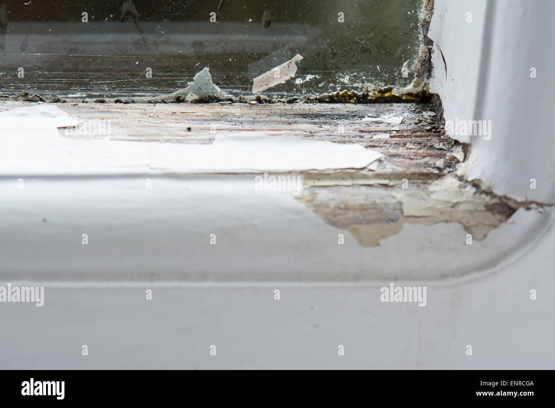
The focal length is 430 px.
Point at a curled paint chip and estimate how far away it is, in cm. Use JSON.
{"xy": [276, 75], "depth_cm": 14.6}
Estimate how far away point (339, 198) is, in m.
0.099
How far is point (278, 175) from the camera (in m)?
0.099
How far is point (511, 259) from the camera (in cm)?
9.8
